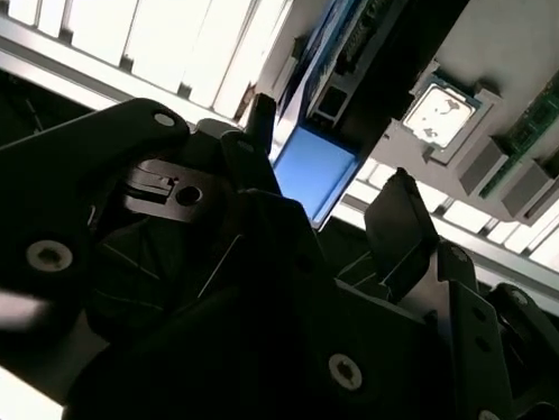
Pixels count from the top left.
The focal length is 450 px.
Input: whats closer to the camera pixel (463,215) or pixel (319,329)
Options: pixel (463,215) | pixel (319,329)
Output: pixel (319,329)
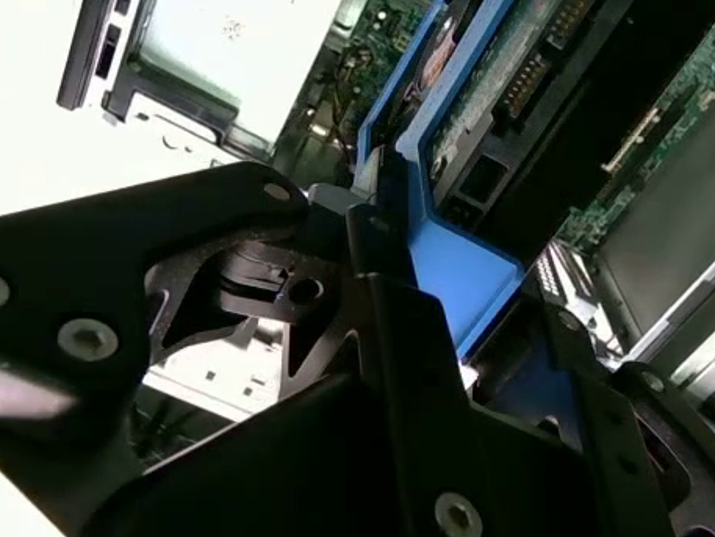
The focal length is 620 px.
Input: whats closer to the camera pixel (359,317) or pixel (681,171)
Options: pixel (359,317) | pixel (681,171)
Output: pixel (359,317)
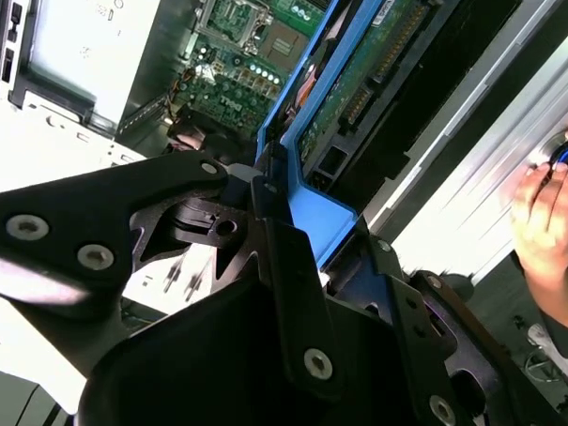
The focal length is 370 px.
Input: whats closer to the camera pixel (334,221) or pixel (101,125)
Options: pixel (101,125) | pixel (334,221)
Output: pixel (334,221)
